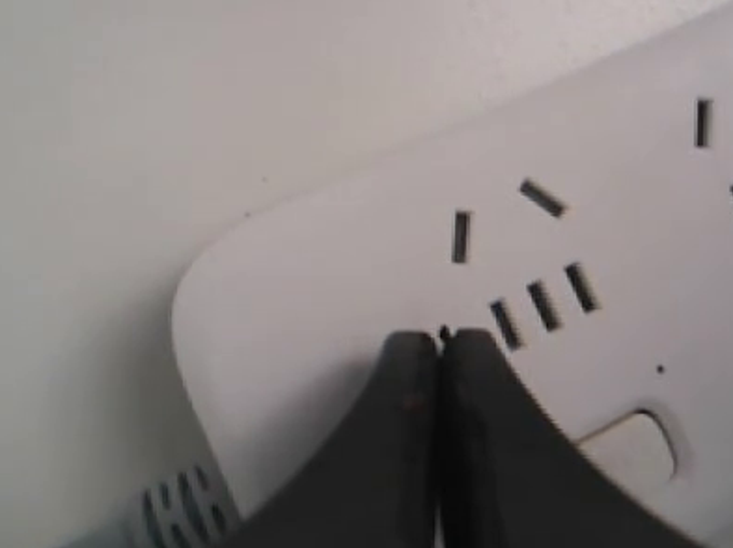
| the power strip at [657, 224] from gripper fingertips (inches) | 1.9 |
